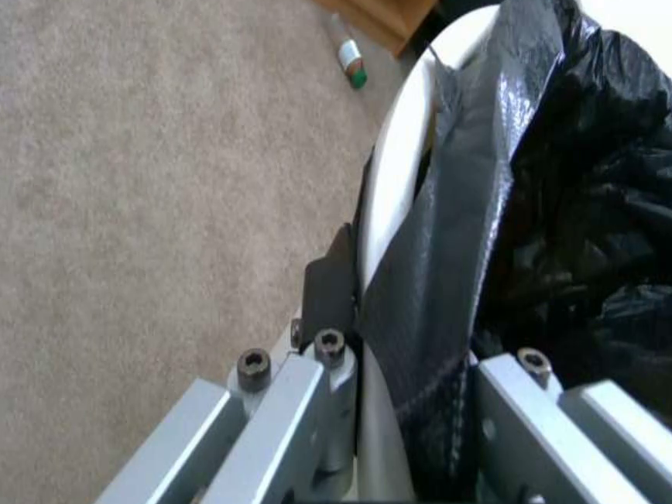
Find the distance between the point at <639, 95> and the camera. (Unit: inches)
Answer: roughly 6.5 in
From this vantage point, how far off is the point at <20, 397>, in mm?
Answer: roughly 364 mm
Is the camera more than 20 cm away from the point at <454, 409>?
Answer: no
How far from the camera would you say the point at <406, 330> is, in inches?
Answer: roughly 3.7 in
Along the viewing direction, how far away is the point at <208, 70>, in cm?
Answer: roughly 69.1 cm
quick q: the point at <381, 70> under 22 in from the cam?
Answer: no
